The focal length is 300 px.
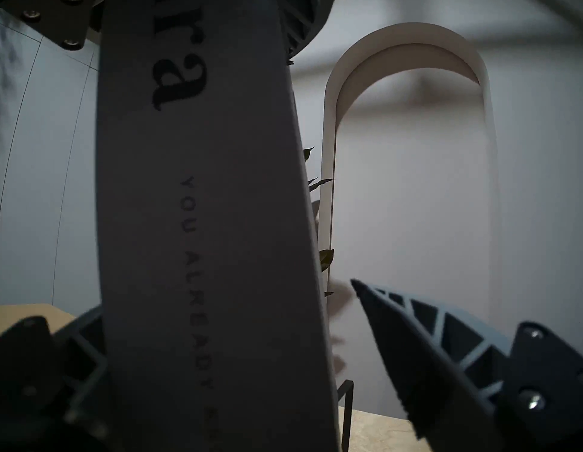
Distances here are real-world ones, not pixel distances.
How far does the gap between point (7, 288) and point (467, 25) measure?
299.0 centimetres

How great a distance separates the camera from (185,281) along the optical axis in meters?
0.061

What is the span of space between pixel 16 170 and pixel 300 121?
5.936 feet

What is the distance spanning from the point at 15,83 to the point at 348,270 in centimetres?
238.7

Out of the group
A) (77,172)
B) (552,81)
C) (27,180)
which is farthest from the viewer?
(77,172)

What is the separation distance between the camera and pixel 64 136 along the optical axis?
5.868 feet

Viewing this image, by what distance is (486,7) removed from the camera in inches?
46.96

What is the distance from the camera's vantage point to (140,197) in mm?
61

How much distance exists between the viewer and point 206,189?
2.39 inches

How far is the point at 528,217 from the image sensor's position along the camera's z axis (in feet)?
3.569

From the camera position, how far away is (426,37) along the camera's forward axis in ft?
4.681

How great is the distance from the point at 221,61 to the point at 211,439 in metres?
0.085

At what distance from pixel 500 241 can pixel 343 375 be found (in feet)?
3.294

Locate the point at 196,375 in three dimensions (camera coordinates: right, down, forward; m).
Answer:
(-0.020, 0.032, 0.061)

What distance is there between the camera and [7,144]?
147.4 cm

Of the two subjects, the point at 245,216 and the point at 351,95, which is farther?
the point at 351,95

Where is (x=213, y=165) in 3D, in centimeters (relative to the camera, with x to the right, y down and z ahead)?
(-1.6, -1.3, 6.1)

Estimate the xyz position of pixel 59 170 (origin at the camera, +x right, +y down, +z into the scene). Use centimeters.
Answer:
(-158.9, -36.1, 177.7)

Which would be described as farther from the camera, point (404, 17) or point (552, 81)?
point (404, 17)

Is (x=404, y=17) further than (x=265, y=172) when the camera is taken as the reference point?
Yes

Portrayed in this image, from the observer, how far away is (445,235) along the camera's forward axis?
1.383 m

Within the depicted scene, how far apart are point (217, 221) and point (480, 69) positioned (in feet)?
5.605

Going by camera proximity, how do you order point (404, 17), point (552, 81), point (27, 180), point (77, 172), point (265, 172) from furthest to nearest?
1. point (77, 172)
2. point (27, 180)
3. point (404, 17)
4. point (552, 81)
5. point (265, 172)
